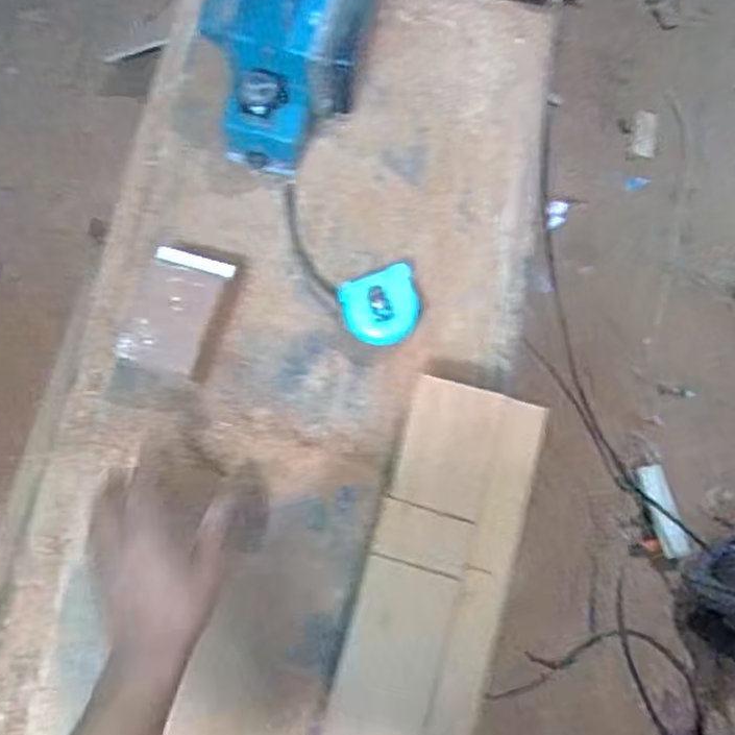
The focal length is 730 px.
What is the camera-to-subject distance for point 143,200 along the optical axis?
2.336ft

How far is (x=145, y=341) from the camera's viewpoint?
638 mm

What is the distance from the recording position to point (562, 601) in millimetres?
1219

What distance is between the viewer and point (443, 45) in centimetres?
71.8

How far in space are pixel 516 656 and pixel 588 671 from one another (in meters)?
0.12

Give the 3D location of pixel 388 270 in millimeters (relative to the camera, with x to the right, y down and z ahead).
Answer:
(19, -87, 650)

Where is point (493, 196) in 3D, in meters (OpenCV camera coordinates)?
(0.121, -0.163, 0.692)

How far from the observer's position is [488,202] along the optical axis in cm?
69.2

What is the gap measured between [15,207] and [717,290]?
1.54 m

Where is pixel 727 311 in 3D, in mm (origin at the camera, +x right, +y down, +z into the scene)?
(669, -105, 1346)

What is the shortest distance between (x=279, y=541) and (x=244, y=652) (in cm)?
9.7

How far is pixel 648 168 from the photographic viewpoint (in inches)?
56.13

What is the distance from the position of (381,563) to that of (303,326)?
224 millimetres

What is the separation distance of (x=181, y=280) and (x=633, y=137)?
111.1cm

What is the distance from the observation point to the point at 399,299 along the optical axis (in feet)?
2.14

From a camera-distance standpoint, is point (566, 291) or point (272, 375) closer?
point (272, 375)

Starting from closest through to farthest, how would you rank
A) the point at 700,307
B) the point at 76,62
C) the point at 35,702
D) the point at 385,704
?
1. the point at 385,704
2. the point at 35,702
3. the point at 700,307
4. the point at 76,62

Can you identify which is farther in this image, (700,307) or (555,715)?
(700,307)

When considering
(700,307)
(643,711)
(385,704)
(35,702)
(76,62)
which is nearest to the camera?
(385,704)

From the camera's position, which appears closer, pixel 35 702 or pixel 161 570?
pixel 161 570

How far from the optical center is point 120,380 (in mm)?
677

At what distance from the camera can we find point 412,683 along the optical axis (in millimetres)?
563

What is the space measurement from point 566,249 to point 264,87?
876 millimetres
